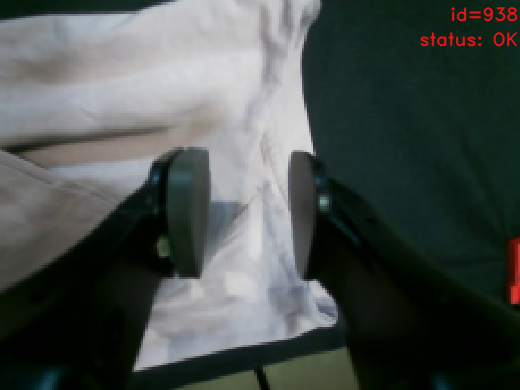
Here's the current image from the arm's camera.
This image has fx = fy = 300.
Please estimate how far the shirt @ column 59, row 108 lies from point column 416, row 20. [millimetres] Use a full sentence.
In the real scene, the shirt @ column 59, row 108 and point column 416, row 20 are separated by 213 millimetres, point to point.
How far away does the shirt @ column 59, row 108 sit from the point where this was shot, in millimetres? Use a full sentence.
Along the camera's viewing axis, the shirt @ column 59, row 108 is 129 millimetres out.
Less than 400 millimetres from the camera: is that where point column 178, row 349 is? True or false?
True.
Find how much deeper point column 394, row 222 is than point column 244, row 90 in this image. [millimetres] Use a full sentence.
Along the viewing axis, point column 394, row 222 lies beyond point column 244, row 90 by 53 millimetres.
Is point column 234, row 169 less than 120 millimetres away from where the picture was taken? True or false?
False.
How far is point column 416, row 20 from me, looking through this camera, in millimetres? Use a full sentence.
The distance between the camera and point column 416, row 20 comes out to 194 millimetres.
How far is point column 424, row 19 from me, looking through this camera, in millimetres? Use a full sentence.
Looking through the camera, point column 424, row 19 is about 195 millimetres away.
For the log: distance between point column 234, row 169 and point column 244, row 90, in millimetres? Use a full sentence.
The vector from point column 234, row 169 to point column 244, row 90 has a length of 43 millimetres.
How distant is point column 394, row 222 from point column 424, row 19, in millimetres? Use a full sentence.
The segment joining point column 424, row 19 and point column 394, row 222 has a length of 134 millimetres.
